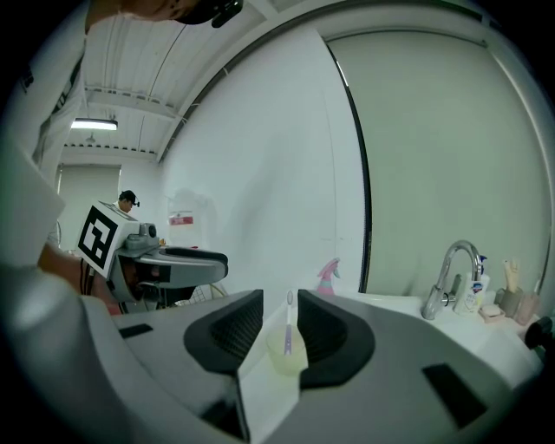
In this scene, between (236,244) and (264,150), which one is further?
(236,244)

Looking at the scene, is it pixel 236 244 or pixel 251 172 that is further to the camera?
pixel 236 244

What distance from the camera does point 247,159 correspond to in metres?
0.695

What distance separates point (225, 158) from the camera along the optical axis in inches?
32.70

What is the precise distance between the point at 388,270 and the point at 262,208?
2.148 ft

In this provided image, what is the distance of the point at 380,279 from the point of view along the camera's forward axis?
1.557 ft

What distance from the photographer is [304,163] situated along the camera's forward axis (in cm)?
50.2

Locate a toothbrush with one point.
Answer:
(289, 323)

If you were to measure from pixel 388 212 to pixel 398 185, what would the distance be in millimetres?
124

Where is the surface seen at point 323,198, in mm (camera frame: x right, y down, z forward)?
(167, -97, 466)

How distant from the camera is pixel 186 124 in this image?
5.107 ft

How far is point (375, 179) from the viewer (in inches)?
18.91

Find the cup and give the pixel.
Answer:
(288, 366)

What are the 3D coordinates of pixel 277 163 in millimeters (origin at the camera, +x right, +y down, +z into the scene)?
(-8, -285, 581)

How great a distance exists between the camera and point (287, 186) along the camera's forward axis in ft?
1.820

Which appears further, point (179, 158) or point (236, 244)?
point (179, 158)

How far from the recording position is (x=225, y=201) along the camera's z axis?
83.1 centimetres

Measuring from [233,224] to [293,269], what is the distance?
0.457m

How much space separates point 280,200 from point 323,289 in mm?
394
